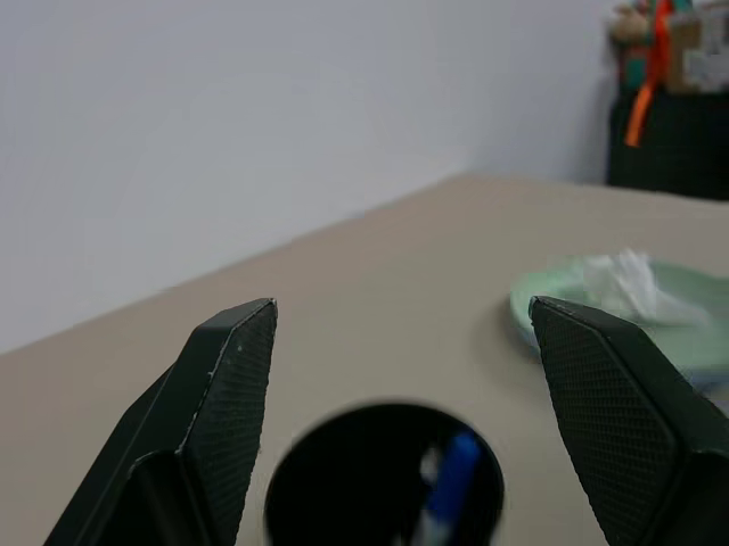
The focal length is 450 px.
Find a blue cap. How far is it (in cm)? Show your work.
Location: (447, 499)
Edge pixels: (439, 520), (469, 434)
Span in pixels = √((469 - 439)² + (520 - 434)²) = 91 px
Actual span ≈ 4.1 cm
Distance = focal length × actual span / span in pixels = 450 × 4.1 / 91 = 20.3 cm
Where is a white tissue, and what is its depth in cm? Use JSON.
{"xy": [621, 287], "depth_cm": 35.0}
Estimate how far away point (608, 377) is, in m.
0.07
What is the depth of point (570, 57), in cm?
89.7
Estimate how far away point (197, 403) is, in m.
0.06
